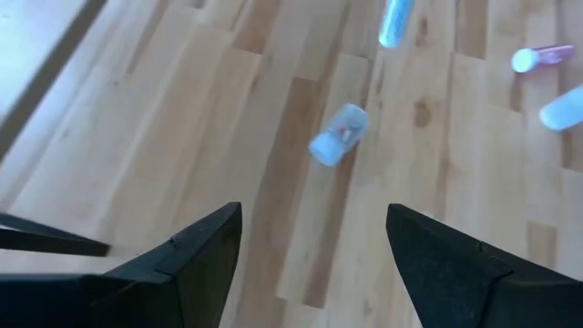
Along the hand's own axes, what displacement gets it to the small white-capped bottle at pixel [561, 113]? right by 27.8cm, up by 0.2cm and forward by 22.0cm
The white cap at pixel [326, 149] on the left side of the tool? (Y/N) N
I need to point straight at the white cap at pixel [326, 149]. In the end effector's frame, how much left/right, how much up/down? right by 2.1cm and down by 2.7cm
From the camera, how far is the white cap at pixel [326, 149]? approximately 28.6cm
